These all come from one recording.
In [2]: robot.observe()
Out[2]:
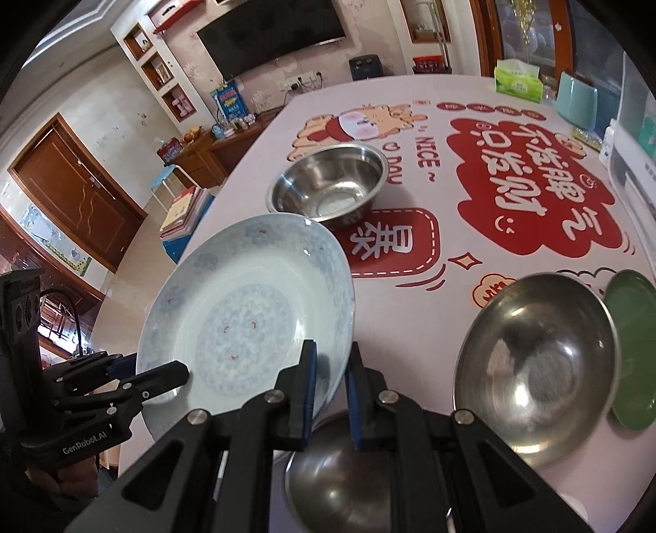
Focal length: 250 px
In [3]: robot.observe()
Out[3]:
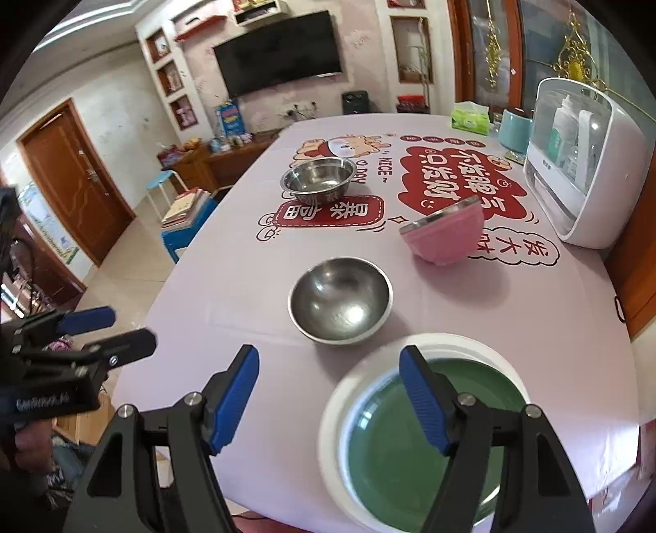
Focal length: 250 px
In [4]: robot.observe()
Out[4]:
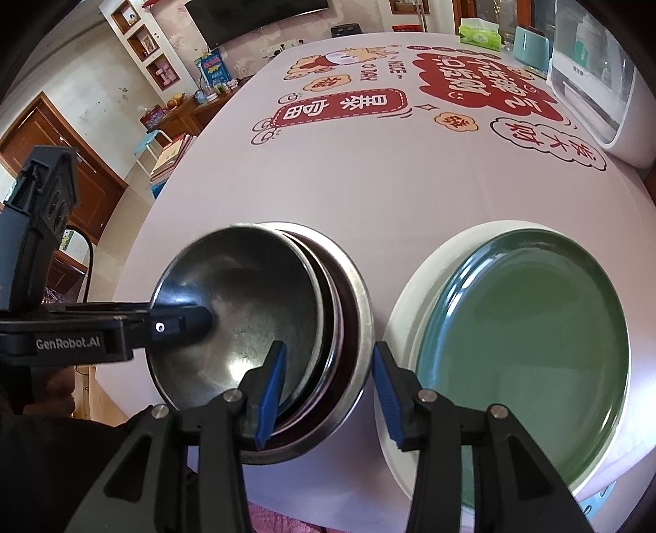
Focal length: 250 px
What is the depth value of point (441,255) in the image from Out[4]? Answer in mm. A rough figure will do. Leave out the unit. 156
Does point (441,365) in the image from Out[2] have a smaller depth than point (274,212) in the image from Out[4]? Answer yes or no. Yes
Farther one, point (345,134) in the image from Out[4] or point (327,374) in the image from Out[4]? point (345,134) in the image from Out[4]
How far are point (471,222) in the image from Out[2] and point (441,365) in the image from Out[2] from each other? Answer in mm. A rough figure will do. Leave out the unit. 160
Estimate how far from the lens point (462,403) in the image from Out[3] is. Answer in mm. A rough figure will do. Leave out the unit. 73
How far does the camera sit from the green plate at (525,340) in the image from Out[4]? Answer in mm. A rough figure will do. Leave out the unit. 113
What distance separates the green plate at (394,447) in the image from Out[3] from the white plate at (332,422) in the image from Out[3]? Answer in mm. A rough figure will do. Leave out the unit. 65
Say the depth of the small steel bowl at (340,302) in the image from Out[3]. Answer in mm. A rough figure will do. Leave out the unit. 287
